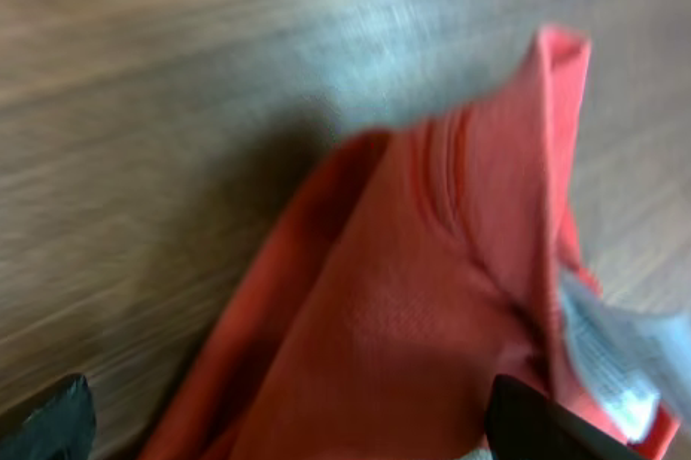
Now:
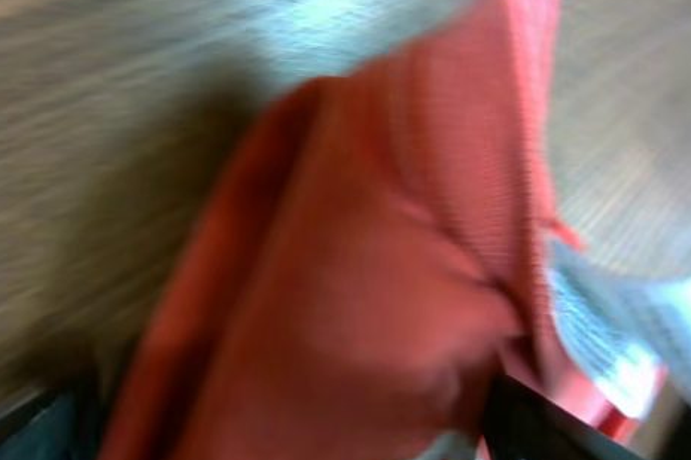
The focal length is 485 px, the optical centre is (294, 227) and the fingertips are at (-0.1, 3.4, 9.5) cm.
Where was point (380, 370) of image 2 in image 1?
[414, 372]
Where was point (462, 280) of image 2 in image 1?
[489, 305]
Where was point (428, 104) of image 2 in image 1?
[466, 160]
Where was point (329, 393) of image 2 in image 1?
[366, 385]
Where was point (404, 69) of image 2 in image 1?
[447, 128]
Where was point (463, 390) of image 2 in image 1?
[482, 396]
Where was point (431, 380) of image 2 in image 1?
[456, 387]
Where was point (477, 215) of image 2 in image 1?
[503, 251]
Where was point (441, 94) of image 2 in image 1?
[478, 153]
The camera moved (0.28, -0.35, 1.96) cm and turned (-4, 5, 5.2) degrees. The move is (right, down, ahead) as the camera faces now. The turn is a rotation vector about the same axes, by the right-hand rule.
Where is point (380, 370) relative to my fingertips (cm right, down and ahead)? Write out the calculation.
Match in image 1: (414, 372)
Lens distortion: small
Without the rotation = (414, 372) rotated by (4, -5, -5.2) degrees = (379, 324)
Shift in y = 324 - 370 = -46 px
Pixels from centre = 324 - 227 = 97 px
Depth = (focal length · move down - pixels from centre · move ahead) / shift = (485 · (-0.35) - 97 · 1.96) / (-46) = (-169.75 - 190.12) / (-46) = -359.87 / (-46) = 7.8 cm
Right of the camera = (x - centre x) · depth / focal length = (380 - 294) · 7.8 / 485 = 1.4 cm
Down from the camera = (y - centre y) · depth / focal length = (370 - 227) · 7.8 / 485 = 2.3 cm
From the fingertips = (right, down, depth) - fingertips = (1.4, 2.3, 7.8) - (-0.1, 3.4, 9.5) = (1.5, -1.1, -1.7) cm
Between the fingers? maybe
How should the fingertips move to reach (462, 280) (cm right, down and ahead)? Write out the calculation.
Match in image 1: (489, 305)
Lens distortion: small
Without the rotation = (489, 305) rotated by (4, -5, -5.2) degrees = (445, 253)
Shift in y = 253 - 280 = -27 px
Pixels from centre = 253 - 227 = 26 px
Depth = (focal length · move down - pixels from centre · move ahead) / shift = (485 · (-0.35) - 26 · 1.96) / (-27) = (-169.75 - 50.96) / (-27) = -220.71 / (-27) = 8.2 cm
Right of the camera = (x - centre x) · depth / focal length = (462 - 294) · 8.2 / 485 = 2.8 cm
Down from the camera = (y - centre y) · depth / focal length = (280 - 227) · 8.2 / 485 = 0.9 cm
From the fingertips = (right, down, depth) - fingertips = (2.8, 0.9, 8.2) - (-0.1, 3.4, 9.5) = (2.9, -2.5, -1.3) cm
Between the fingers? no
